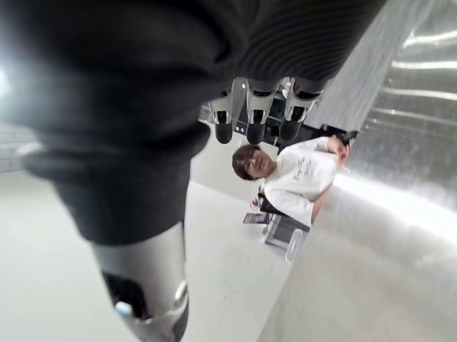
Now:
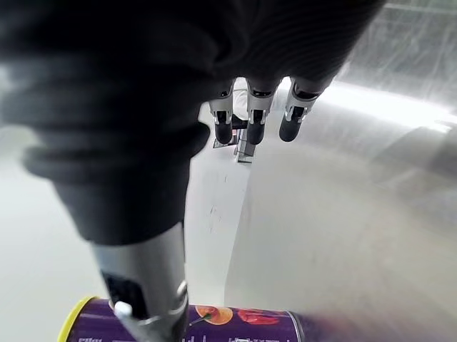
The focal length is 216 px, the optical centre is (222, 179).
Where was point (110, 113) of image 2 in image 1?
on the gripper
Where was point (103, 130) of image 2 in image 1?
on the gripper
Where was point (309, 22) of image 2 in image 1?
on the gripper
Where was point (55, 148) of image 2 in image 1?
on the gripper
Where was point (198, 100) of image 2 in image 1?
on the gripper
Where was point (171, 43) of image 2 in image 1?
on the gripper
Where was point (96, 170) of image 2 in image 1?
on the gripper
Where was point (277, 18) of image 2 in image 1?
on the gripper
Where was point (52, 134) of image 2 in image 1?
on the gripper
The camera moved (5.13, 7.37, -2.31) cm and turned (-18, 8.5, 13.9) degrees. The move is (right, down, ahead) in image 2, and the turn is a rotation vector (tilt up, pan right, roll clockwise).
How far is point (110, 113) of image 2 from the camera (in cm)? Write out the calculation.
Match in image 1: it moves with the camera, so can't triangulate
Depth ≈ 4.6 cm
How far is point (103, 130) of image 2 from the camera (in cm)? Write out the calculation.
Match in image 1: it moves with the camera, so can't triangulate
Depth ≈ 4.8 cm
